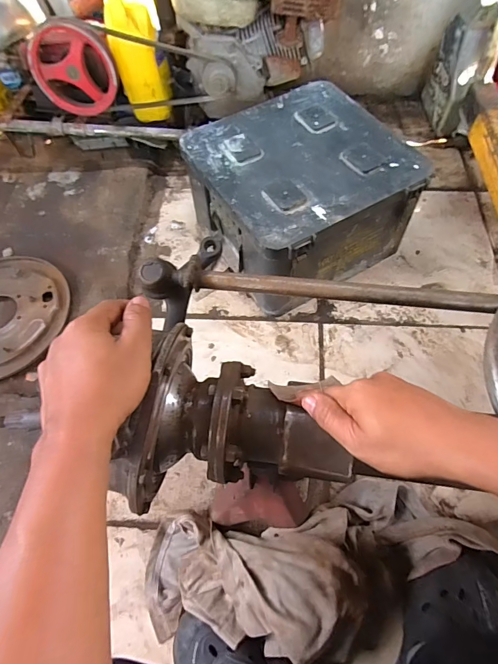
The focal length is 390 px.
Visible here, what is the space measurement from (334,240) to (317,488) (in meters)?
0.434

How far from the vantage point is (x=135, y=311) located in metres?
0.317

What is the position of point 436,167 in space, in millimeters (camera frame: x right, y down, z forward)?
(494, -435, 1019)

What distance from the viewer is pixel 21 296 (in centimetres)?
81.8

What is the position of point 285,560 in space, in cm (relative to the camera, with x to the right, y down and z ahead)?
(4.9, 30.4, 51.3)

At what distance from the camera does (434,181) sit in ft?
3.229

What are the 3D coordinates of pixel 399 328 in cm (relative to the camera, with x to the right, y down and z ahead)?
(31.2, -0.8, 80.0)

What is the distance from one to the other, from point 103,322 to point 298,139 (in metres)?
0.624

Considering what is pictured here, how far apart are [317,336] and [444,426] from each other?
1.783 feet

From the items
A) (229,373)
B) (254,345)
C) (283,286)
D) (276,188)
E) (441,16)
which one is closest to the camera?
(229,373)

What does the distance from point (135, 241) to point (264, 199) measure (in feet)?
1.215

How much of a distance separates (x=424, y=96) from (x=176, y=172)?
2.429 ft

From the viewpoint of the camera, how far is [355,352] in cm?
77.8

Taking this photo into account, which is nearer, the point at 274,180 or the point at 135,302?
the point at 135,302

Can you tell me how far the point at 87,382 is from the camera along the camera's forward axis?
10.55 inches

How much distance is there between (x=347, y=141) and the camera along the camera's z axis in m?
0.750

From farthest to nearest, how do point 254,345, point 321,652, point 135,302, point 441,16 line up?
point 441,16, point 254,345, point 321,652, point 135,302

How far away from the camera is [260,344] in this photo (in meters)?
0.793

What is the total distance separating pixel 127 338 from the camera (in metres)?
0.295

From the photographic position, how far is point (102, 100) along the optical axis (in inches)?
34.70

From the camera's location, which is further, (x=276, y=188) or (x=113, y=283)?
(x=113, y=283)

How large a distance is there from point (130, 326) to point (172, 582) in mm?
481

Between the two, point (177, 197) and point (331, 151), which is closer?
point (331, 151)
